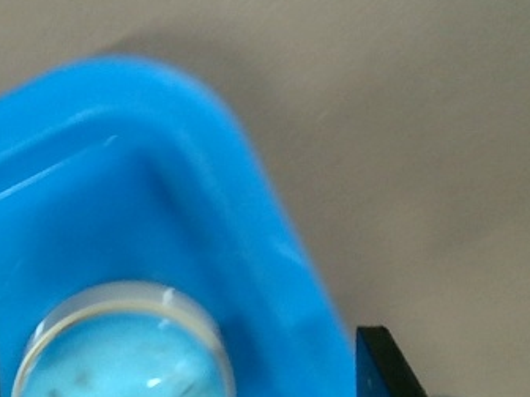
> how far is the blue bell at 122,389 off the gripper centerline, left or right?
left 13 millimetres
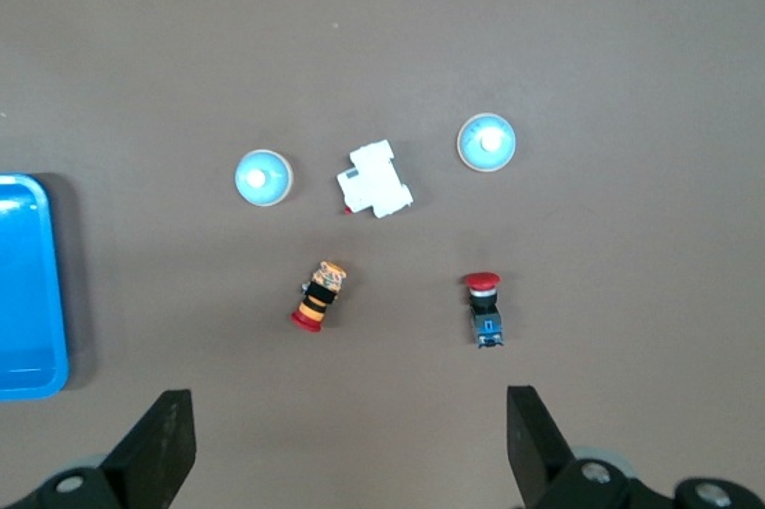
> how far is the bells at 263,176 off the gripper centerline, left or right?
left 117 millimetres
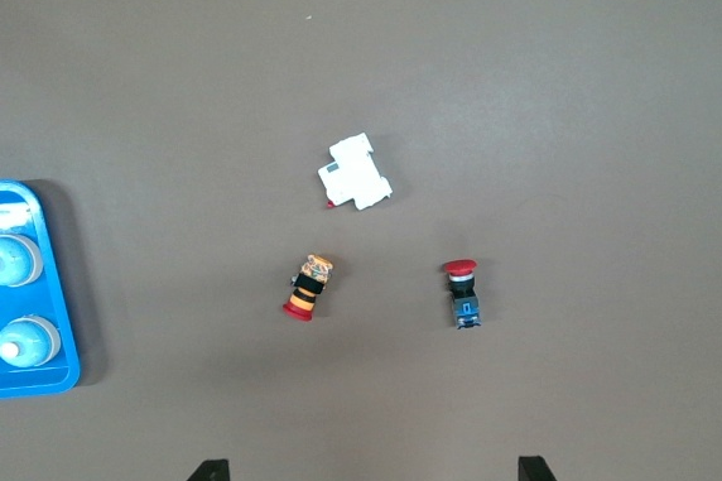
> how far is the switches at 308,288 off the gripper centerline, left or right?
left 102 millimetres
